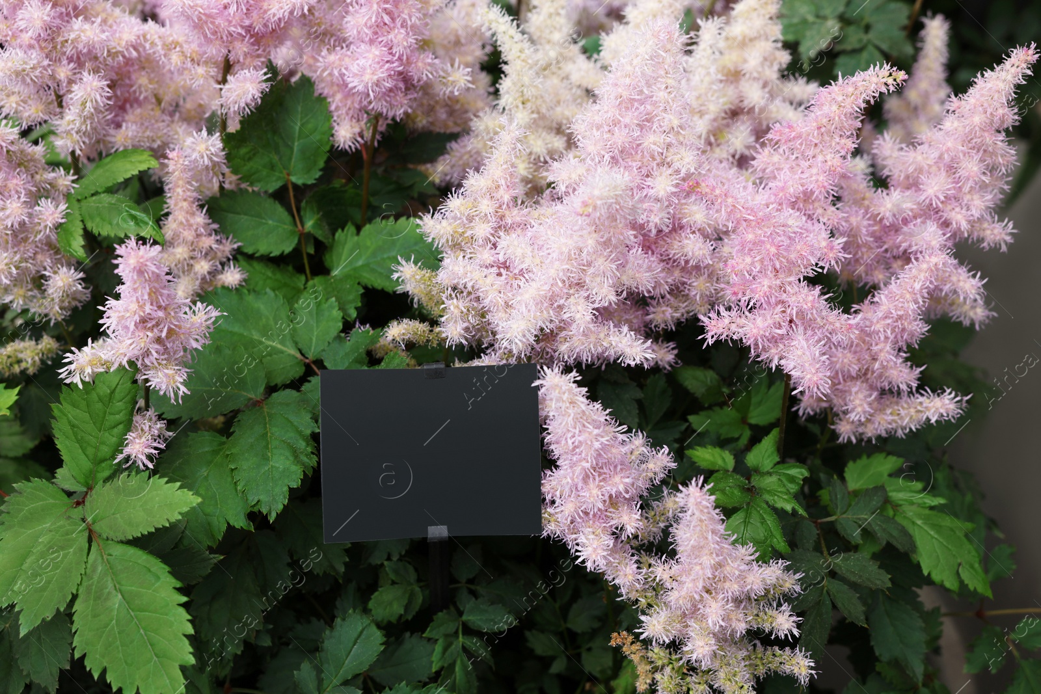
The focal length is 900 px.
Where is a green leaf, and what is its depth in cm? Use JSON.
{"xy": [272, 449], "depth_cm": 40.0}
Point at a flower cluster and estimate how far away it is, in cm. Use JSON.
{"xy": [146, 324], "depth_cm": 36.7}
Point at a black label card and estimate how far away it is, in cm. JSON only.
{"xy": [431, 452], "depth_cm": 40.9}
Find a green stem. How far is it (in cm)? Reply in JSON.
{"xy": [367, 168], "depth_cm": 49.4}
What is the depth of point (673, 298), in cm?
44.3
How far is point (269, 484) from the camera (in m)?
0.393
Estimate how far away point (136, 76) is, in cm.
48.4
